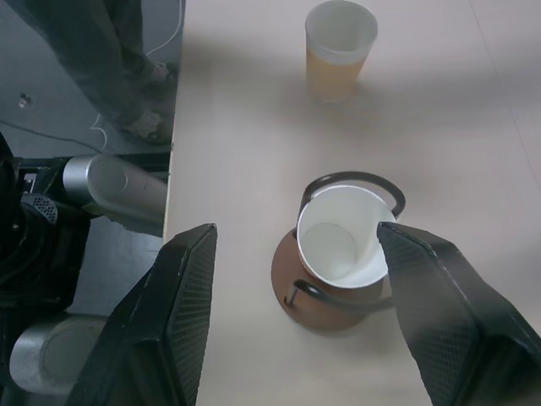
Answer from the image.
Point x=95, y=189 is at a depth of 44.0 centimetres.
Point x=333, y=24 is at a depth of 34.8 centimetres.
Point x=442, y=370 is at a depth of 7.0 centimetres.
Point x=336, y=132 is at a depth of 37.5 centimetres.
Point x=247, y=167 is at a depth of 36.2 centimetres.
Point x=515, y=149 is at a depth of 36.4 centimetres.
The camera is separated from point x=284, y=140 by 37.3 centimetres.
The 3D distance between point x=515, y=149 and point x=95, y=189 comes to 50.9 centimetres.
